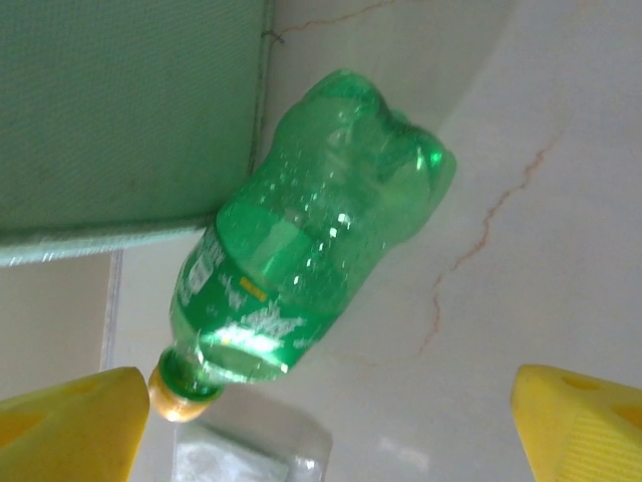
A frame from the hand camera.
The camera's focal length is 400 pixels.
| pixel <501, 245> to pixel <399, 133> dist (centimeters) | 6.4 |
| depth reading for pixel <493, 99> (centimeters) | 14.9 |
| measured depth of pixel <501, 245> (centimeters) | 15.2 |
| camera depth of pixel <256, 166> (centimeters) | 18.3 |
| measured distance pixel <53, 74> to pixel <250, 297> (centimeters) | 8.0 |
| pixel <53, 74> depth estimate (centimeters) | 9.3 |
| more distant of pixel <169, 407> / pixel <399, 133> | pixel <169, 407> |
